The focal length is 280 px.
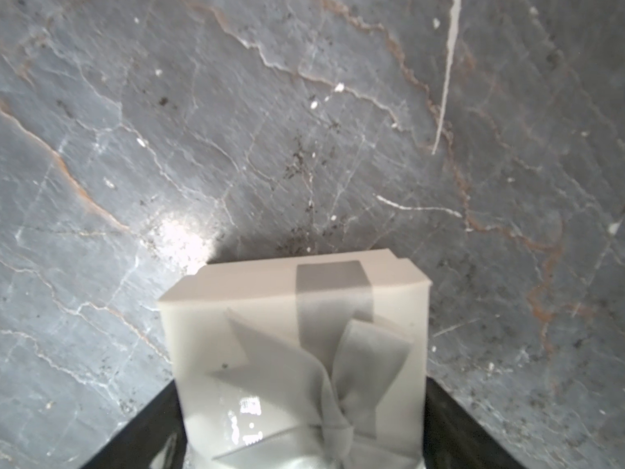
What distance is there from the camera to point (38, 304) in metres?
0.11

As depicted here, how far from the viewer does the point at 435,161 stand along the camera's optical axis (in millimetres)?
97

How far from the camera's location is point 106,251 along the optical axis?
101 millimetres

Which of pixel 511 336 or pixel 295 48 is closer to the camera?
pixel 295 48

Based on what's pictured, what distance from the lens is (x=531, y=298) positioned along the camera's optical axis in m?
0.11

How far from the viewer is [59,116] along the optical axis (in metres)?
0.09

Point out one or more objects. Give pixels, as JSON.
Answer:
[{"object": "small white box", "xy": [295, 321]}]

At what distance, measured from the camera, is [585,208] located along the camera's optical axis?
0.10 m

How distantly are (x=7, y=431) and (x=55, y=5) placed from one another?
0.537ft

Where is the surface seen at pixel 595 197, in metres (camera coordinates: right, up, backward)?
(0.104, 0.013, -0.102)

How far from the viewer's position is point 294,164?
0.315 ft

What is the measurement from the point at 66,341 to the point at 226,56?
0.12 metres

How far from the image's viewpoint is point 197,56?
8.6cm

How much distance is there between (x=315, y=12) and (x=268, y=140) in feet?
0.13

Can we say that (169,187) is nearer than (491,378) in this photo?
Yes

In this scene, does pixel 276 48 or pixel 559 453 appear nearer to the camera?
pixel 276 48

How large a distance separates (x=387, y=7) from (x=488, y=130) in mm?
50

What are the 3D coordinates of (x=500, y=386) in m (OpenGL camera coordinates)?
(0.082, -0.062, -0.123)
